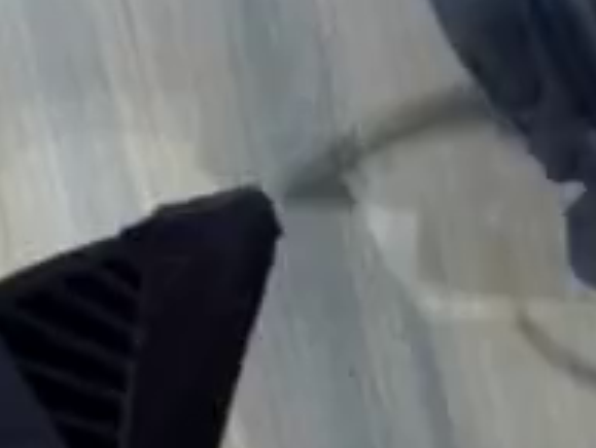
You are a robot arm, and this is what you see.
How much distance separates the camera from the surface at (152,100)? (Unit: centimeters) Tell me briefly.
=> From the lens, the surface at (152,100) is about 25.5 cm away.
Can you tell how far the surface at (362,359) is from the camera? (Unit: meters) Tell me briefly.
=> The camera sees the surface at (362,359) at a depth of 0.251 m.
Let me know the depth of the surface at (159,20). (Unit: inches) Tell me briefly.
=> The surface at (159,20) is at a depth of 9.8 in.
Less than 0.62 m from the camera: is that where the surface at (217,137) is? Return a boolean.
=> true
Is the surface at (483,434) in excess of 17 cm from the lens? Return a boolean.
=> true
